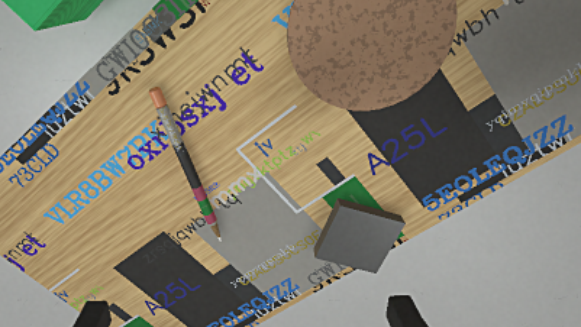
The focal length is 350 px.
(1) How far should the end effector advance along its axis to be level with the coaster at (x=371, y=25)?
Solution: 10.0 centimetres
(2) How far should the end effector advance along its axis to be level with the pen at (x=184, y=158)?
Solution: 10.2 centimetres
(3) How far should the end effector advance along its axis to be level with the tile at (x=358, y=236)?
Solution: 9.8 centimetres
